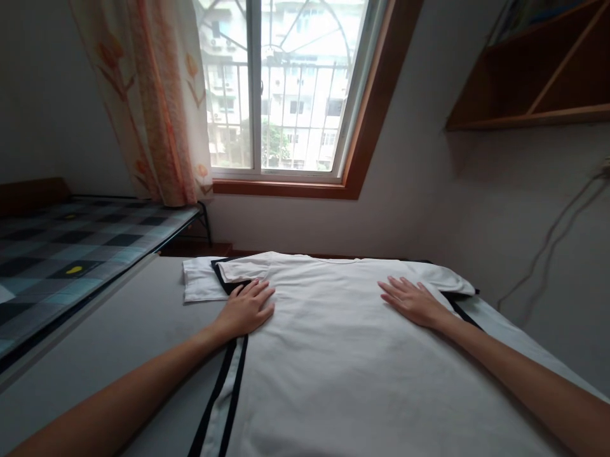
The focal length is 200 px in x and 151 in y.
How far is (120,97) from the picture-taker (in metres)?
0.771

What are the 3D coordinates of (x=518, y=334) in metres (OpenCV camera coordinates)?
(0.383, 0.255, 0.415)

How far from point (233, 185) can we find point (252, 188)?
0.370 ft

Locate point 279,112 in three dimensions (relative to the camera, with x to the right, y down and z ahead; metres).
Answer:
(-0.847, -4.922, 6.386)

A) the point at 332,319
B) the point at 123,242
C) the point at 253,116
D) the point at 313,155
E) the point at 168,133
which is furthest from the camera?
the point at 313,155

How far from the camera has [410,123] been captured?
1.018 m

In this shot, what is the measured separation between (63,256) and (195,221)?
55.7 cm

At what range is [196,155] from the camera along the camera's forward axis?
40.29 inches

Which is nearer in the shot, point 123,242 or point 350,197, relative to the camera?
point 123,242

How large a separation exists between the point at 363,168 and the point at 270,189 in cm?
54.2

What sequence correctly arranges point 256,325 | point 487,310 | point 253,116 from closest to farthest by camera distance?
point 256,325, point 487,310, point 253,116

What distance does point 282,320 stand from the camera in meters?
0.379

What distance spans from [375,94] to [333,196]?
24.85 inches

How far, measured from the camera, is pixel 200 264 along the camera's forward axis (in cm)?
51.7

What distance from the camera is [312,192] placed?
1.229 meters

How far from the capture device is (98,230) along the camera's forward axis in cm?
79.6

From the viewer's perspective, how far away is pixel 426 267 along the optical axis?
602 mm

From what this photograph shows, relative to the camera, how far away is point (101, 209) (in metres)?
1.003

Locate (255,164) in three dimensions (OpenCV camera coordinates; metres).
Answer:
(-0.301, -0.513, 1.182)

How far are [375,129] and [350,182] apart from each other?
345 millimetres

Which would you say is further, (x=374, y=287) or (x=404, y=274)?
(x=404, y=274)

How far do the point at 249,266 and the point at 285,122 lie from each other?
7.514 meters
